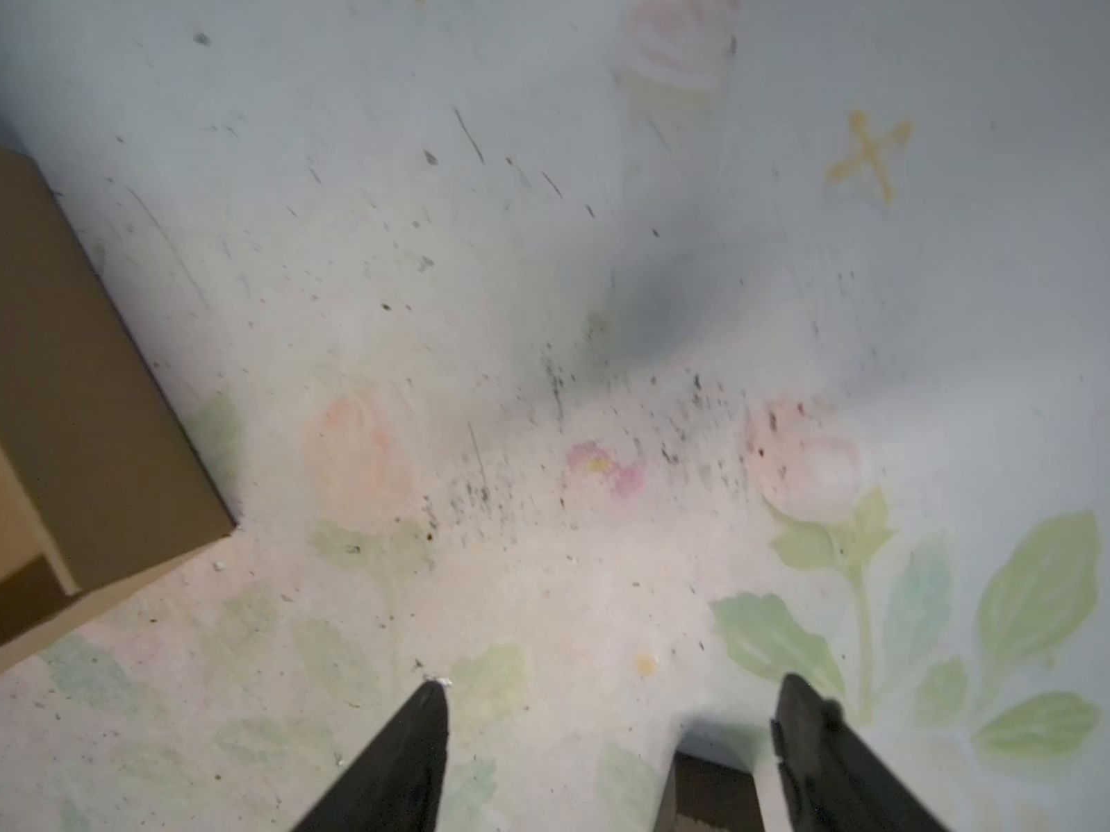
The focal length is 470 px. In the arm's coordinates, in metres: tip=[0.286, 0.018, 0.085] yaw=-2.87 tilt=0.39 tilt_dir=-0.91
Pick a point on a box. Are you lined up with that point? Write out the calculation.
Box: at (72, 500)
Where the gripper would land: (634, 557)
Gap right in the image ≈ -0.177 m
Gap up in the image ≈ 0.022 m
Image right, in the arm's axes = (cos(yaw), sin(yaw)) = (cos(-2.87), sin(-2.87)) = (-0.963, -0.268)
Image up, in the arm's axes = (-sin(yaw), cos(yaw)) = (0.268, -0.963)
Move = gap right × image right + gap up × image up = -0.177 × (-0.963, -0.268) + 0.022 × (0.268, -0.963) = (0.176, 0.026) m
Goal = tip + move = (0.286, 0.018) + (0.176, 0.026) = (0.462, 0.044) m
Length of the move = √(0.176² + 0.026²) = 0.178 m
Lined up (within 0.02 m)? 0.178 ≥ 0.02, so no
